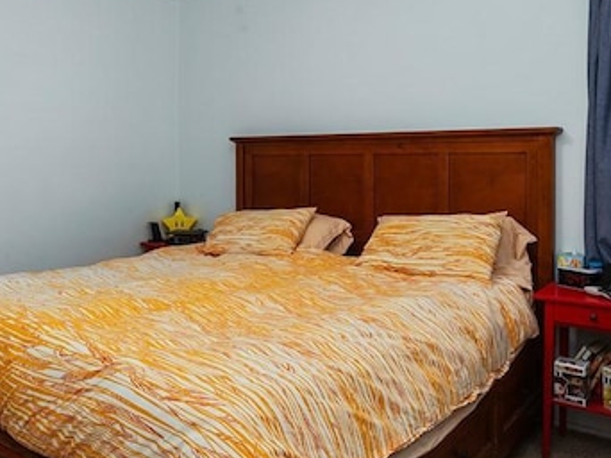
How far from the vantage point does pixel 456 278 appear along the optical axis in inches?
111

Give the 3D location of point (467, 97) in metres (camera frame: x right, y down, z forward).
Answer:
(0.91, -0.75, 3.41)

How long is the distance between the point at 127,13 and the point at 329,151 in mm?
1879

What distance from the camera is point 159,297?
2.36m

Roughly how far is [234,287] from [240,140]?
1776 mm

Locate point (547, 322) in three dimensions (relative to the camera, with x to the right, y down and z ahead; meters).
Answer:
(1.09, 0.41, 2.85)

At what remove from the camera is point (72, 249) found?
4.06 m

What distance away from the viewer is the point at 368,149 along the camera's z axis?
3.64m

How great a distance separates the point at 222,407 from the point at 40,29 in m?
3.25

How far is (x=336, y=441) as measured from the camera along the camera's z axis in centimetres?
159

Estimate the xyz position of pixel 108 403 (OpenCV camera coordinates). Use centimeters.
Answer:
(-49, 43, 151)

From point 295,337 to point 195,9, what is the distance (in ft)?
11.2

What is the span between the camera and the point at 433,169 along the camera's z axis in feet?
11.3

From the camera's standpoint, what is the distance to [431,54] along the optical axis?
11.5 feet

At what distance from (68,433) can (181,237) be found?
9.02ft

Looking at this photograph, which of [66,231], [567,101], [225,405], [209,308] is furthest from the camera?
[66,231]

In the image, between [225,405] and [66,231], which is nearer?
[225,405]

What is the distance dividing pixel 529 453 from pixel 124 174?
122 inches

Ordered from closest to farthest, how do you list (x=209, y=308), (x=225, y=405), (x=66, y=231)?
(x=225, y=405), (x=209, y=308), (x=66, y=231)

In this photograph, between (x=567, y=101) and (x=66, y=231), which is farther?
(x=66, y=231)

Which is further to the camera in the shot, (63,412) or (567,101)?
(567,101)

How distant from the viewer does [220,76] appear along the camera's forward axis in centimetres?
444

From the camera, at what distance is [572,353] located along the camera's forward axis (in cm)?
317
